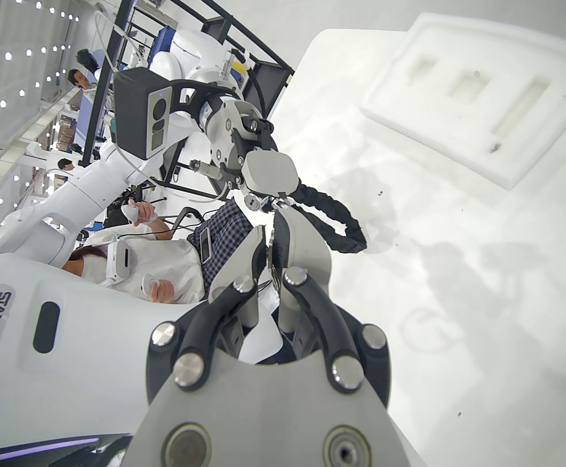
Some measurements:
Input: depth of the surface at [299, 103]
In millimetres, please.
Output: Its depth is about 622 mm.
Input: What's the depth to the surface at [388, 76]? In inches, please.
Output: Estimated at 15.7 in.
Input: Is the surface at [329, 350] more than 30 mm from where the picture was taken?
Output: yes
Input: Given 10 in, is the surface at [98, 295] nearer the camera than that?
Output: no
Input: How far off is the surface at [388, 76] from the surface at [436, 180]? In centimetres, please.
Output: approx 22.9 cm
